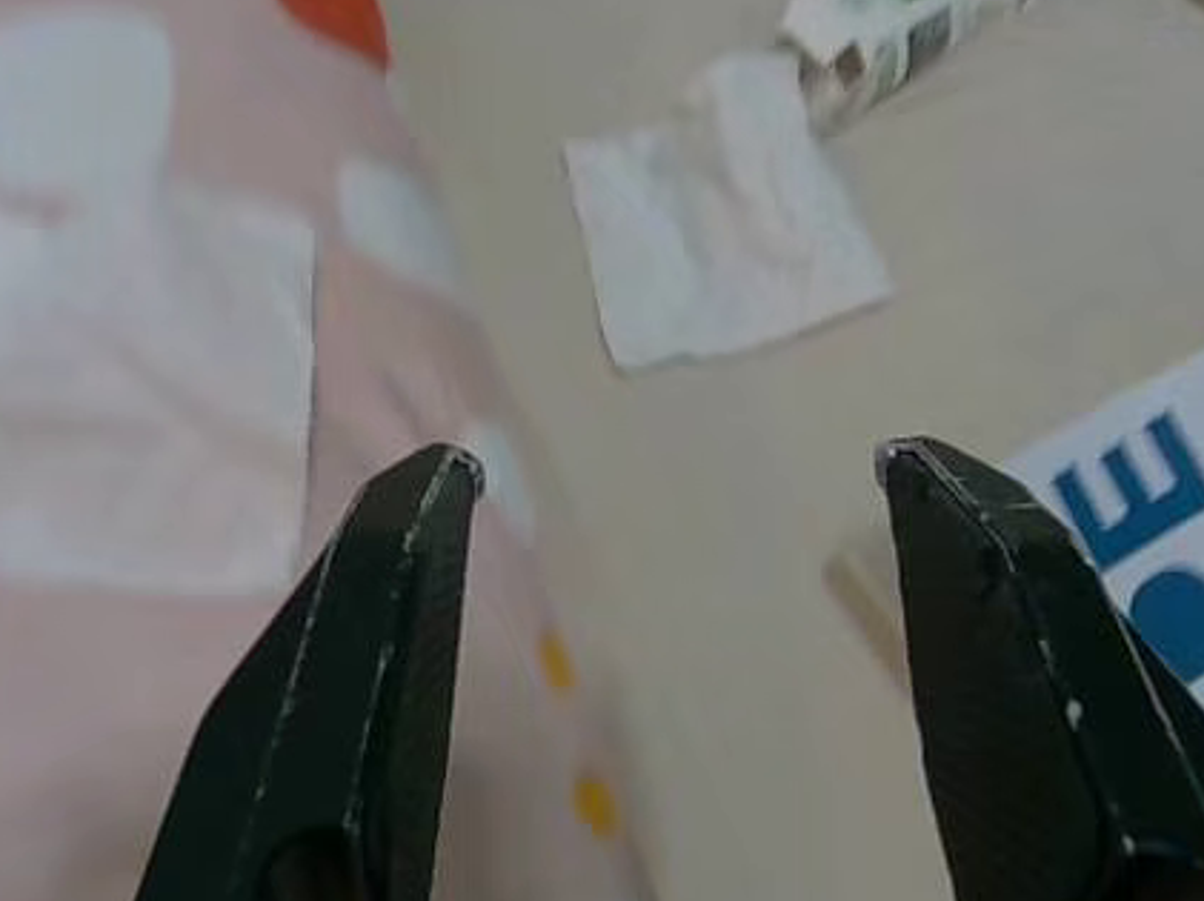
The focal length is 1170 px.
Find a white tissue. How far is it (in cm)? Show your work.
Pixel: (727, 244)
Edge pixels: (594, 272), (831, 166)
Apparent size = sqrt((831 - 594)^2 + (272 - 166)^2) = 260 px
Real size: about 8.8 cm
Depth = focal length * real size / apparent size = 1170 * 8.8 / 260 = 39.6 cm
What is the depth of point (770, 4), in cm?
44.7
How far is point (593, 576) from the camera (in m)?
0.323
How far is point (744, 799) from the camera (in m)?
0.293
